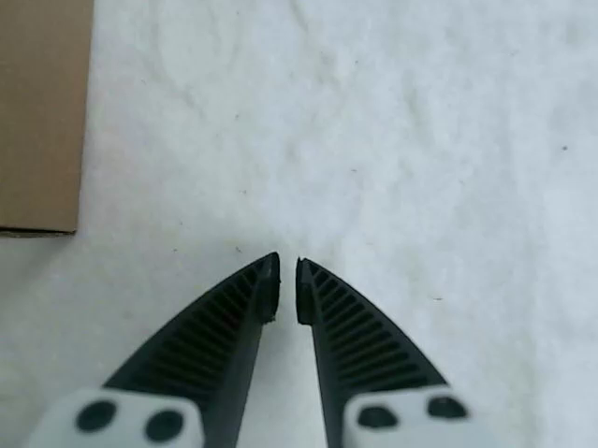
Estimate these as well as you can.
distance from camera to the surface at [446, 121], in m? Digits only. 0.179
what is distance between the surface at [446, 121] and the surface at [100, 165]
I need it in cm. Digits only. 14.6
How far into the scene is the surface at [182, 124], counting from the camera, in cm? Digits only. 17.8
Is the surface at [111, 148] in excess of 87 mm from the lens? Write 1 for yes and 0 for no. 1
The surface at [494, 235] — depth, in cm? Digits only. 17.7
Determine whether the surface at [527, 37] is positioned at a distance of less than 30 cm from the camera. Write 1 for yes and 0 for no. 1
